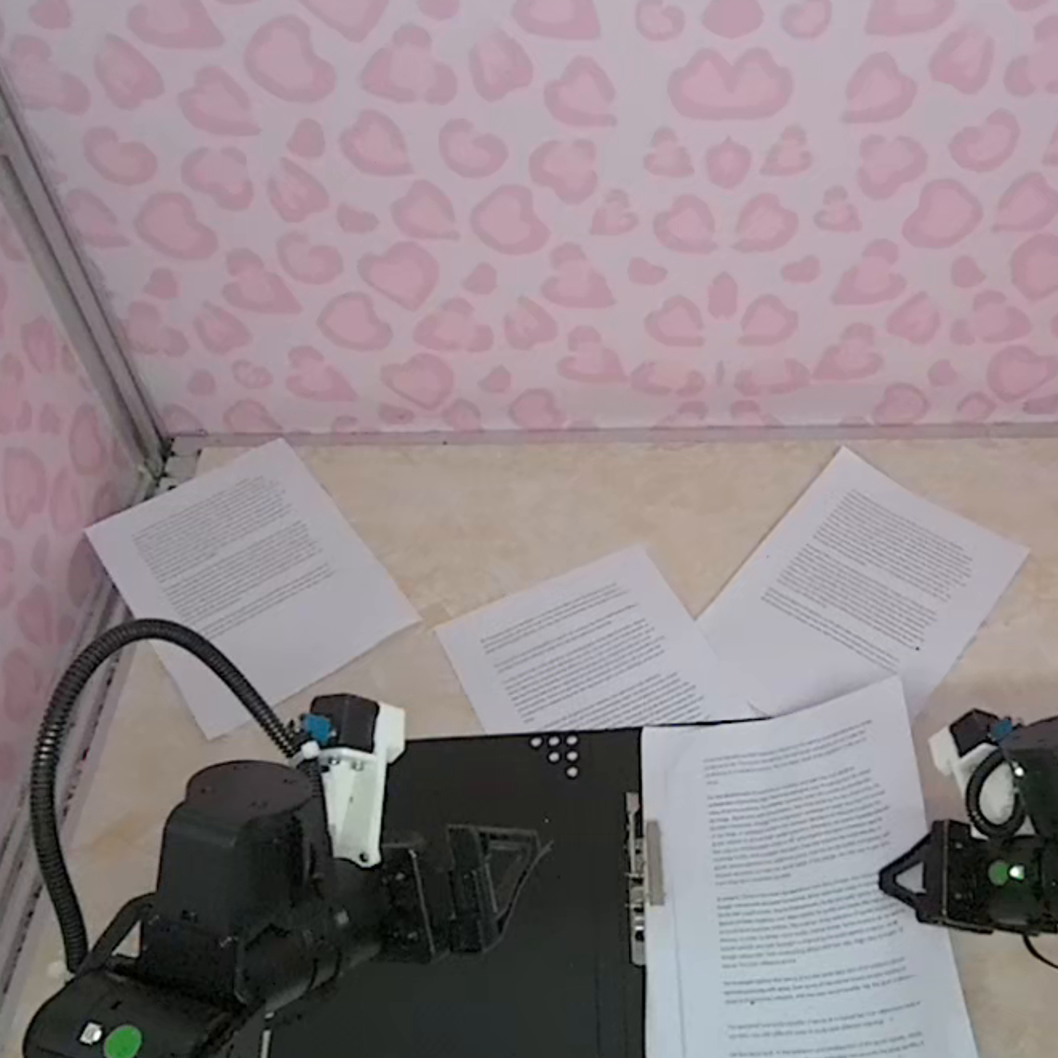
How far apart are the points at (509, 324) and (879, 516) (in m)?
0.406
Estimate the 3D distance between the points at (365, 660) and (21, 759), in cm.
30.5
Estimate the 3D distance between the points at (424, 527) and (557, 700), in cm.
24.3
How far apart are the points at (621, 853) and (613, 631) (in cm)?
21.9
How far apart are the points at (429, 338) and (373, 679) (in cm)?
34.2
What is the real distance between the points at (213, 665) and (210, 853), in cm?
11.7
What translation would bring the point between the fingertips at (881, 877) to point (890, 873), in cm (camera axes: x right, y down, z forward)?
0.5, -0.7, -1.3
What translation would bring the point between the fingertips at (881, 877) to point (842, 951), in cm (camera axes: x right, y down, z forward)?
-2.9, 5.3, -0.4
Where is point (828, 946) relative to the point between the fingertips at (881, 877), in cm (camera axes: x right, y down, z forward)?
-3.9, 5.1, 0.0
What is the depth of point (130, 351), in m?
1.184
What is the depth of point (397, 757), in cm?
68.2
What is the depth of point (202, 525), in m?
1.170
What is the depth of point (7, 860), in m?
0.996
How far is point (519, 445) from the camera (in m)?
1.239
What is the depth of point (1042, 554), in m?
1.137
